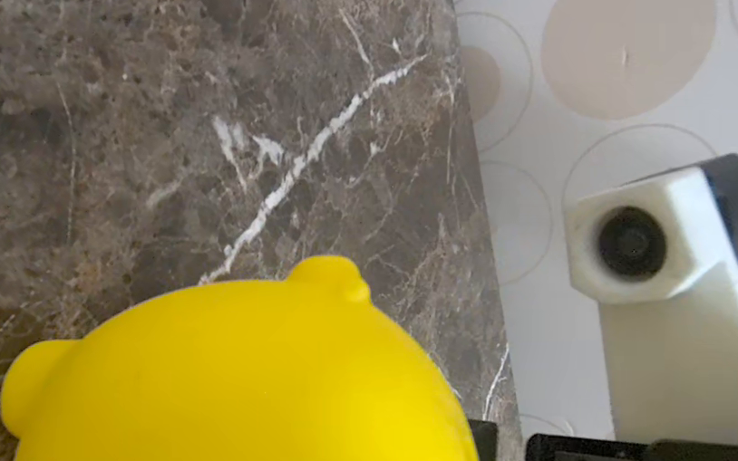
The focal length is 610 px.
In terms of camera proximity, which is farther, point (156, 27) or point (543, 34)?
point (543, 34)

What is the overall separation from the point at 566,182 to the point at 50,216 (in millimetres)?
466

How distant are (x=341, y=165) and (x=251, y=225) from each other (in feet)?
0.270

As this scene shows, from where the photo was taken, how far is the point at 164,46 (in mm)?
203

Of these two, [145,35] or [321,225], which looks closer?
[145,35]

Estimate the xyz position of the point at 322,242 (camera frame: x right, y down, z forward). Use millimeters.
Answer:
(-23, 6, 280)

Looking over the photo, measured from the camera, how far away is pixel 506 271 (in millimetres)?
583

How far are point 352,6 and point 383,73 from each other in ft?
0.130

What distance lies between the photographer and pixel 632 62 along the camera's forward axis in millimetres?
521

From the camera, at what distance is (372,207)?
1.081 ft

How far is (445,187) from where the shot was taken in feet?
1.408

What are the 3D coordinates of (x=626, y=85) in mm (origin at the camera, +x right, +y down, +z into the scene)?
(177, -92, 525)

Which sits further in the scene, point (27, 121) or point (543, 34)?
point (543, 34)

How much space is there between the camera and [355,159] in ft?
1.049

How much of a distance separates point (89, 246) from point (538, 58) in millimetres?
447

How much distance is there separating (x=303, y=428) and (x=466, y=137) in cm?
40.7

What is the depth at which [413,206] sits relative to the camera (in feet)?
1.243

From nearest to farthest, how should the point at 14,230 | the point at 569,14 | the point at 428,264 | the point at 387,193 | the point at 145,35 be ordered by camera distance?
the point at 14,230
the point at 145,35
the point at 387,193
the point at 428,264
the point at 569,14

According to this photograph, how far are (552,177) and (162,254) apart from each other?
424 millimetres

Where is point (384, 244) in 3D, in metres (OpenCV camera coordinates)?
(0.005, 0.009, 0.338)

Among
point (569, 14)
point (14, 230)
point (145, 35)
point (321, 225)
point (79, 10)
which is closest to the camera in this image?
point (14, 230)

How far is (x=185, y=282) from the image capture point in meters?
0.195

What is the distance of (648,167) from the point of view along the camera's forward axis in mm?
530
